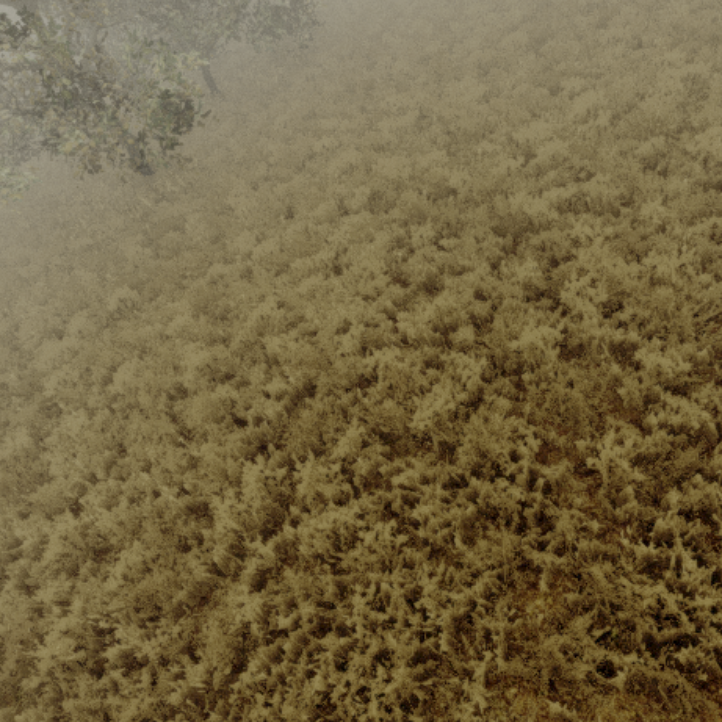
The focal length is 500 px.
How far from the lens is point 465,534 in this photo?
531cm

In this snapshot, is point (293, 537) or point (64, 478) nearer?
point (293, 537)

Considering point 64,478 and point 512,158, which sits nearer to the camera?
point 64,478

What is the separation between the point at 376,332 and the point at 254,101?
1507 centimetres

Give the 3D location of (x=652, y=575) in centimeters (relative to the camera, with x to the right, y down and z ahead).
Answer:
(262, 193, 453)

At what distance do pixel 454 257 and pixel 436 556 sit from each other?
186 inches

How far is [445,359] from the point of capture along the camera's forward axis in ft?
21.6

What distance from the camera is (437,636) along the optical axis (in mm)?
4745

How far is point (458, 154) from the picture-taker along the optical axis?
10.8 m

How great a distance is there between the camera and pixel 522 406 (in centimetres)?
612

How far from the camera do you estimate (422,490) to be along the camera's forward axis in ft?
18.4

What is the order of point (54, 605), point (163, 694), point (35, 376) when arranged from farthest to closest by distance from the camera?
point (35, 376)
point (54, 605)
point (163, 694)

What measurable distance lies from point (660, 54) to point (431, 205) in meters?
6.01

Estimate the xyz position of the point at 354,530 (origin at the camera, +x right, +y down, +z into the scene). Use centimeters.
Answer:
(-7, 181, 541)

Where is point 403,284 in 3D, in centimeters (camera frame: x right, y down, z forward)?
(73, -133, 858)

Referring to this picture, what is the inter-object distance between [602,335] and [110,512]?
21.7 feet

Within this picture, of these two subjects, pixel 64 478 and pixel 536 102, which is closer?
pixel 64 478

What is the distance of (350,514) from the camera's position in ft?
17.8

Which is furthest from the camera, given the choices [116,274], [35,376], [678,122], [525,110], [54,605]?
[116,274]

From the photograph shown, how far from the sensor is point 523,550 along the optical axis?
16.0 ft

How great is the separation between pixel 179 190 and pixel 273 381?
9209 millimetres

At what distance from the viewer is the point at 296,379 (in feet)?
24.5

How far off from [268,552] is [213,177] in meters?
11.2
